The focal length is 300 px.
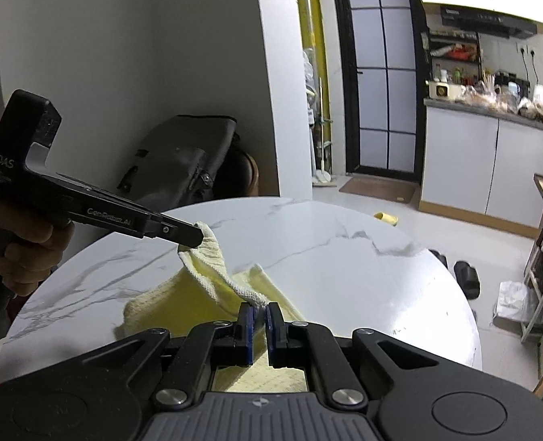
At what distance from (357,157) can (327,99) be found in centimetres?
58.7

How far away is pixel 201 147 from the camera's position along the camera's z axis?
2.801 feet

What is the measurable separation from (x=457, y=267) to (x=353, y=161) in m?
1.522

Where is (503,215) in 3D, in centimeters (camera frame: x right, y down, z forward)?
(156.5, -6.0, 157.5)

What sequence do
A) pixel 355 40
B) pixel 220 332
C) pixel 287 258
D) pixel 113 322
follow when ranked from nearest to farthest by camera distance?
pixel 220 332, pixel 113 322, pixel 287 258, pixel 355 40

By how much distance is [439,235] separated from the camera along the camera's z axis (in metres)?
1.675

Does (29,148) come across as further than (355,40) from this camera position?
No

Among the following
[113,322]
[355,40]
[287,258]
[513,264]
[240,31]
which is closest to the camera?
[113,322]

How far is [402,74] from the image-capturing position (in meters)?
2.033

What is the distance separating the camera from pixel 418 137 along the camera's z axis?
85.57 inches

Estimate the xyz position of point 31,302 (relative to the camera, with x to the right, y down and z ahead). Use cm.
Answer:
(-35.2, 11.4, 32.2)

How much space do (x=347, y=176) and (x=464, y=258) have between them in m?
1.406

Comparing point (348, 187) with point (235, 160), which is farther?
point (348, 187)

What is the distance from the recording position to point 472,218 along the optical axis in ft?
5.663

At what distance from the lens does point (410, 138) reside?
2249 millimetres

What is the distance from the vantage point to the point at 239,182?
86.2 cm

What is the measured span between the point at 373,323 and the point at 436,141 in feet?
5.919

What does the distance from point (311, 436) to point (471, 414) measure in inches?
1.32

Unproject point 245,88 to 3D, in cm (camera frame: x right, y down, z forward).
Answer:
(-7.8, -41.2, 87.1)

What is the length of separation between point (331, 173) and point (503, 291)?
6.296ft

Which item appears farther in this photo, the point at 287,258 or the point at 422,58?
the point at 422,58

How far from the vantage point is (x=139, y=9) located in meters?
0.825

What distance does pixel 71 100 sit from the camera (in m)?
0.738
